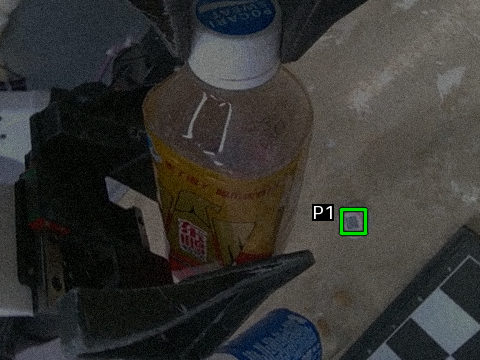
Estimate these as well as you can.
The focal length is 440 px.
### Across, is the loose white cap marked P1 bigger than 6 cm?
no

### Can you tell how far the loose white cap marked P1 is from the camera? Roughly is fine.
38 cm

